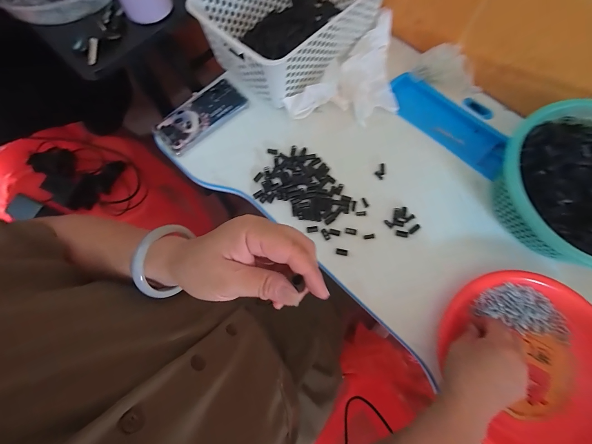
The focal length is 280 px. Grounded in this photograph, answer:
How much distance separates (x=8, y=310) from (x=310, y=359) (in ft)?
1.212

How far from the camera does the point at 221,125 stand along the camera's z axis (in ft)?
1.655

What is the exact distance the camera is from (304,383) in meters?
0.427

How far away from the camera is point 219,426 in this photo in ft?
0.752

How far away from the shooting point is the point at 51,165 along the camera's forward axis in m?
0.633

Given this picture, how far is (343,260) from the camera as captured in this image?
1.379 feet

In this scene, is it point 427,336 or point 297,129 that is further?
point 297,129

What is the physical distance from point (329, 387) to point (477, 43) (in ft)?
2.038

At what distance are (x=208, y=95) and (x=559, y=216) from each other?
58.1cm

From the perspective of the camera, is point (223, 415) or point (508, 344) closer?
point (223, 415)

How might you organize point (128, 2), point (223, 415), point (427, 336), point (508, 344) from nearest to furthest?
point (223, 415) → point (508, 344) → point (427, 336) → point (128, 2)

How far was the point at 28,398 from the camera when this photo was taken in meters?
0.166

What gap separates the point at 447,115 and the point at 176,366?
0.584 meters

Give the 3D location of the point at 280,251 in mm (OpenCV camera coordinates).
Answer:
(-11, 21, 200)

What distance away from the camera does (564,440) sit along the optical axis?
1.112ft

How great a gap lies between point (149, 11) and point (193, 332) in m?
0.537

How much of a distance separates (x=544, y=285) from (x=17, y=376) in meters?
0.570

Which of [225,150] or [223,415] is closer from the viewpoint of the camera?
[223,415]

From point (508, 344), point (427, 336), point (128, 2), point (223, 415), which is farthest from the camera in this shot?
point (128, 2)

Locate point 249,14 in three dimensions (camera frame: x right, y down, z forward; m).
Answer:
(-0.091, -0.407, 0.547)

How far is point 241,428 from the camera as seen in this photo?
0.241 metres

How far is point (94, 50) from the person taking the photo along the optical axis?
0.430m

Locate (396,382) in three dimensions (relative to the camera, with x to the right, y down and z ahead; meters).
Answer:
(0.262, 0.421, 0.728)
